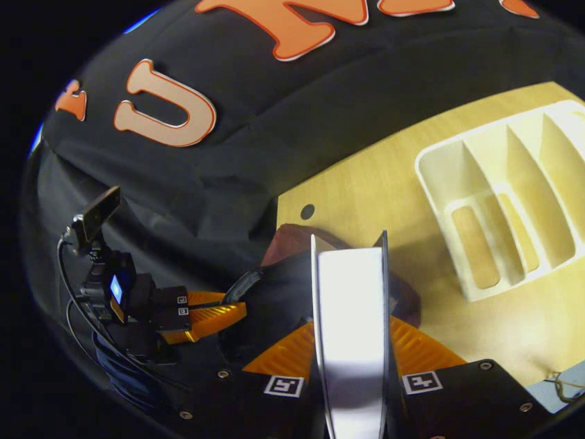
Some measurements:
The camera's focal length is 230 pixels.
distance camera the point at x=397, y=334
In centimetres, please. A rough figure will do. 10
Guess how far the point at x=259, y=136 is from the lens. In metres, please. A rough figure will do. 0.53
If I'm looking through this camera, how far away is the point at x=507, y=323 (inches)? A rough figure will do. 8
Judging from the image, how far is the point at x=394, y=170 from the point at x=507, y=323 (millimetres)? 486
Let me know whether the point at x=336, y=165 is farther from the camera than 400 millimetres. yes
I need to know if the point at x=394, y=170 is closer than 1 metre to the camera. yes
